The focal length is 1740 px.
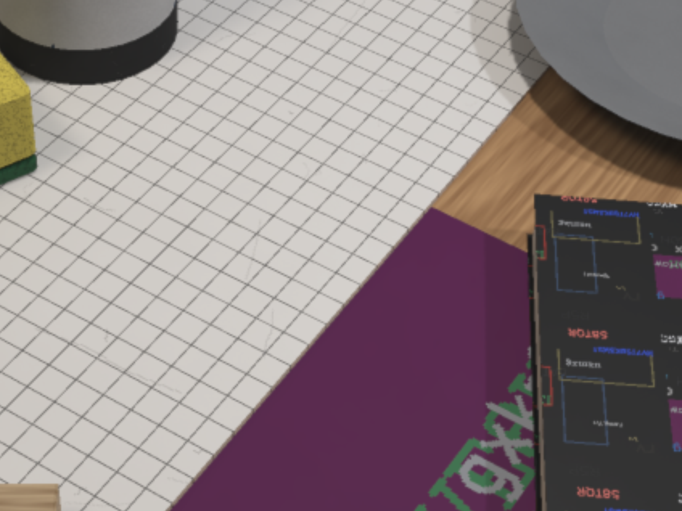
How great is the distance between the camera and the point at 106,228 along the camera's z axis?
52.4 centimetres

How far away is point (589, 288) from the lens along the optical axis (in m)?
0.495

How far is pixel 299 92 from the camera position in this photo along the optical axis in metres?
0.572

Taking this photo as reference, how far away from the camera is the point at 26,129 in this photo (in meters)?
0.525

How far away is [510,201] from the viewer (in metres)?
0.544

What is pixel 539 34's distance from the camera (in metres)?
0.572

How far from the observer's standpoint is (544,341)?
481mm
